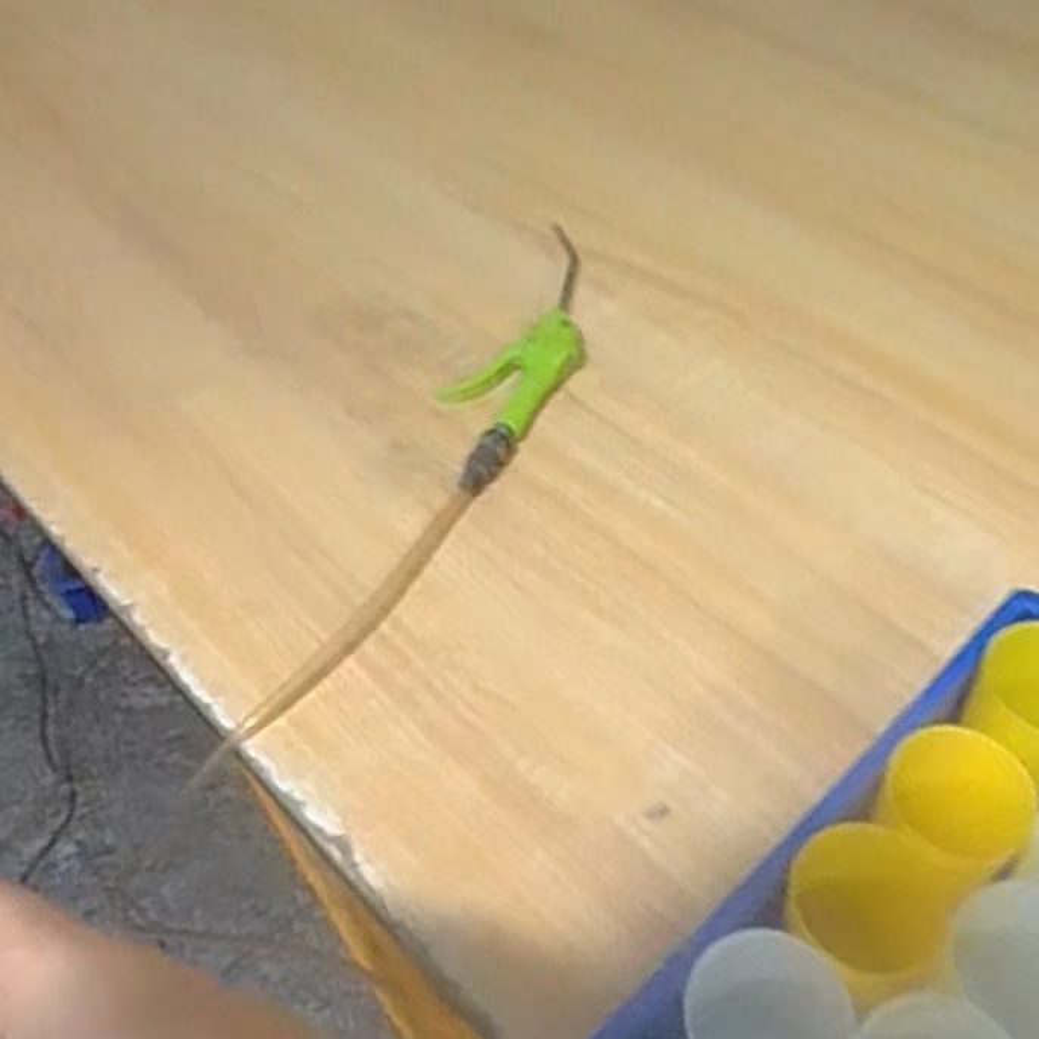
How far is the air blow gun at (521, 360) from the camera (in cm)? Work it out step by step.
Edges: (556, 224), (472, 497)
Real size: about 21.3 cm
Size in the image = sqrt((556 - 472)^2 + (497 - 224)^2) = 286 px
Focal length: about 1110 px
Depth = focal length * real size / size in the image = 1110 * 21.3 / 286 = 82.7 cm
